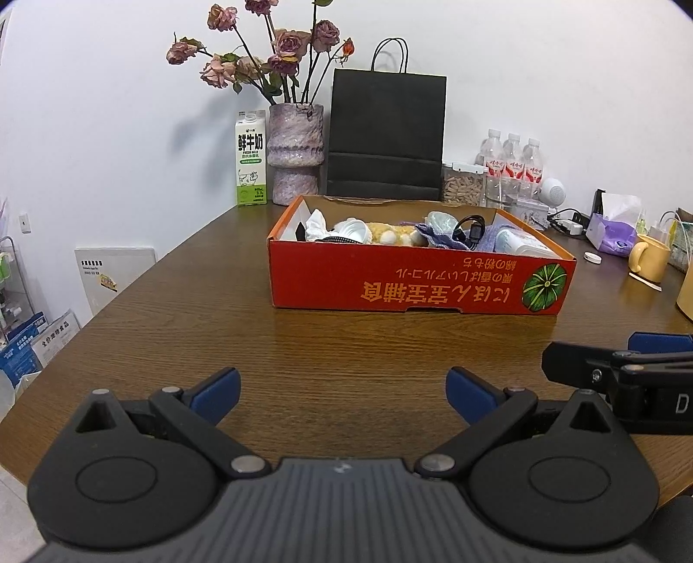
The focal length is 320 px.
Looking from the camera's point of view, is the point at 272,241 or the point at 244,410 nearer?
the point at 244,410

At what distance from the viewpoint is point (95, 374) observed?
21.1cm

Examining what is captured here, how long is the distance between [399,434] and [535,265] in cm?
22.2

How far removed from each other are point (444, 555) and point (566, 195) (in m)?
1.030

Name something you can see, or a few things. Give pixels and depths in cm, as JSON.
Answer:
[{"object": "red cardboard box", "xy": [416, 283], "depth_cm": 30.1}, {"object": "snack jar", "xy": [462, 183], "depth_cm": 68.4}, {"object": "milk carton", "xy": [250, 157], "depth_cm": 69.5}, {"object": "black paper bag", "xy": [386, 134], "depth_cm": 64.8}]

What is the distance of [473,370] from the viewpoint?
9.62 inches

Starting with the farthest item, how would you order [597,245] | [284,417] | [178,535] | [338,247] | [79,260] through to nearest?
1. [79,260]
2. [597,245]
3. [338,247]
4. [284,417]
5. [178,535]

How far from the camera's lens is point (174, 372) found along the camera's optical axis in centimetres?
22.9

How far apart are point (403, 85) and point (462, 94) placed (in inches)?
7.89

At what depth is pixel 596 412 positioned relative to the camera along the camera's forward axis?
6.8 centimetres

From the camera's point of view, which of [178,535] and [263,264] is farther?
[263,264]

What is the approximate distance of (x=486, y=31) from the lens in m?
0.582

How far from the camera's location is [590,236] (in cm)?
62.9

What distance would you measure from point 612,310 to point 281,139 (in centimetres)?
70.4

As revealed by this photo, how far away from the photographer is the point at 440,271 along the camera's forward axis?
293mm

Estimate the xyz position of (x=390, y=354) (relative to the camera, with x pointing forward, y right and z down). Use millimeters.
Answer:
(262, 38, 54)

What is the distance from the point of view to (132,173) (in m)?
0.811

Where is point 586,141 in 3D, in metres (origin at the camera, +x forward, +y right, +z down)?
(0.680, 0.717, -0.440)
